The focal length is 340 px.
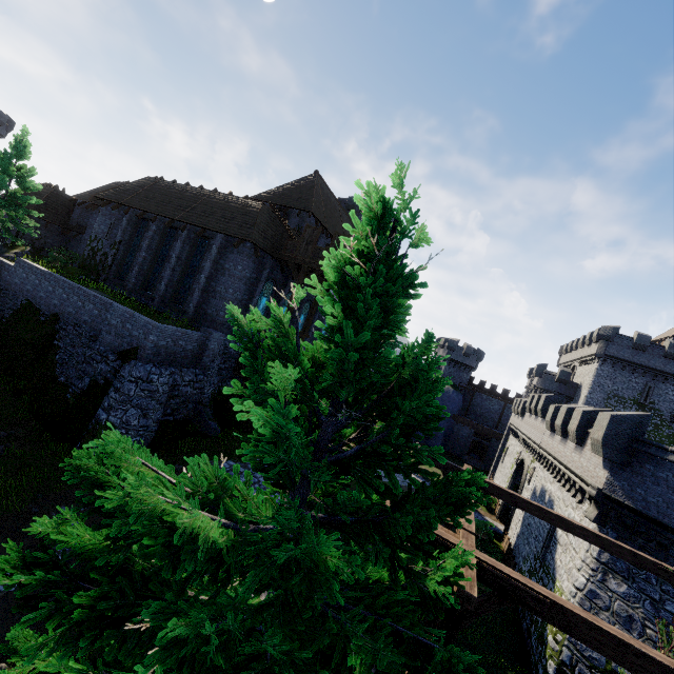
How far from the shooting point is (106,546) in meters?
2.81

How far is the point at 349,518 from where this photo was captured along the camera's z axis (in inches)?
124

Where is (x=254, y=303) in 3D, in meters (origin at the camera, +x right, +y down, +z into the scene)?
(-5.44, -2.18, 22.17)

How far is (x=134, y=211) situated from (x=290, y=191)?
13.6 m

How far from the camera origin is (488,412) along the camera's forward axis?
5794cm

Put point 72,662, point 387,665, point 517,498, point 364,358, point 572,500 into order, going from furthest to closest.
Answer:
point 572,500
point 517,498
point 72,662
point 364,358
point 387,665

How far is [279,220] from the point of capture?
76.3ft

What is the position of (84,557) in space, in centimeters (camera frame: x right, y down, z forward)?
(-227, 199, 304)

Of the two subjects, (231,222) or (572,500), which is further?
(231,222)

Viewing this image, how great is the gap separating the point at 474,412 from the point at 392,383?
61.4m

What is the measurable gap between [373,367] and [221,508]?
5.23 ft

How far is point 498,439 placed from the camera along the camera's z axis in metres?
50.6

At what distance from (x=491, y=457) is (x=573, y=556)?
128ft

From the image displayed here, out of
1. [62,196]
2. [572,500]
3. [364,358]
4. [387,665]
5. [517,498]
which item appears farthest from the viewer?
[62,196]

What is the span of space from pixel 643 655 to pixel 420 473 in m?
4.94

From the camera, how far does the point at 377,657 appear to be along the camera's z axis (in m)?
1.82

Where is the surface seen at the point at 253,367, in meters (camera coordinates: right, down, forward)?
(-0.75, 0.27, 3.04)

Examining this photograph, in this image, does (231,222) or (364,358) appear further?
(231,222)

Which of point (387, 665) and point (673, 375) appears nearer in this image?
point (387, 665)

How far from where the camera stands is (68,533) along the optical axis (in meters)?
3.08

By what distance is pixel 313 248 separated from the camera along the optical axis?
20891 mm

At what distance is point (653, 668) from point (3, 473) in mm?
18245

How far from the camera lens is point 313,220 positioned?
1221 inches
